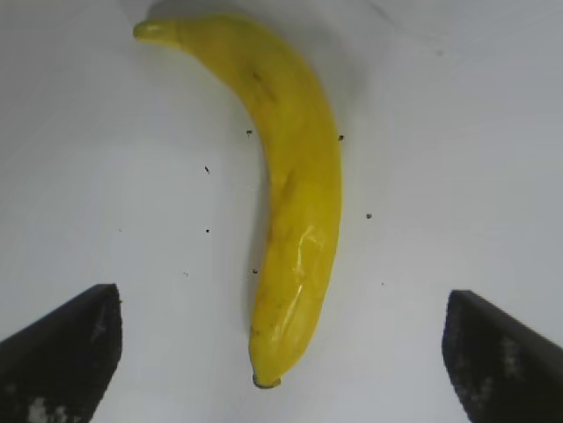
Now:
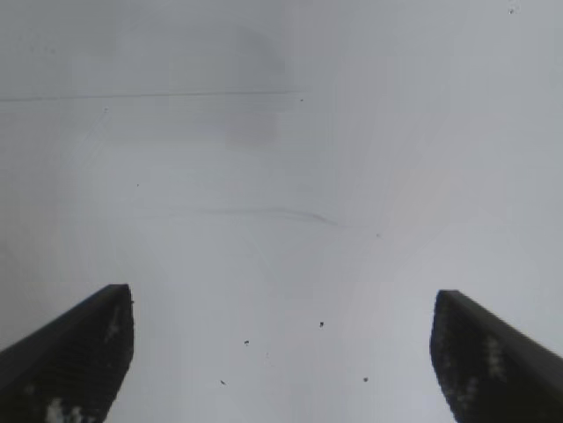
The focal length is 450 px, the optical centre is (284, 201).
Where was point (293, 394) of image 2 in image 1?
[239, 257]
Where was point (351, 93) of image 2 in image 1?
out of view
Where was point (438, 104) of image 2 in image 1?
out of view
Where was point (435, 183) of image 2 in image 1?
out of view
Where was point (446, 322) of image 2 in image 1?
on the gripper
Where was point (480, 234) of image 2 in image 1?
out of view
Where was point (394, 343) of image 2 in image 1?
[402, 231]
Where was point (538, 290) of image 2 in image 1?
out of view
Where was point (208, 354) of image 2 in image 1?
[136, 163]
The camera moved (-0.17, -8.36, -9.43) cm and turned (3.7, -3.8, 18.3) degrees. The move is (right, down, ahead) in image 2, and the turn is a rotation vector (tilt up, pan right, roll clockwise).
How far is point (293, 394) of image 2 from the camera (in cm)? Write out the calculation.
In image 1: (239, 257)
Lens distortion: small
Corrected for the turn = (239, 257) rotated by (-3.7, 3.8, -18.3) degrees = (293, 293)
Shift in y = 293 − 394 = -101 px
Pixels from centre = 293 − 201 = 92 px
Depth = (focal length × move down − pixels from centre × move ahead) / shift = (450 × (-8.36) − 92 × (-9.43)) / (-101) = (-3762 − (-867.56)) / (-101) = -2894.44 / (-101) = 28.7 cm
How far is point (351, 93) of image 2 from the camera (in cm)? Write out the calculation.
In image 1: out of view, so can't triangulate
Estimated depth ≈ 28.1 cm
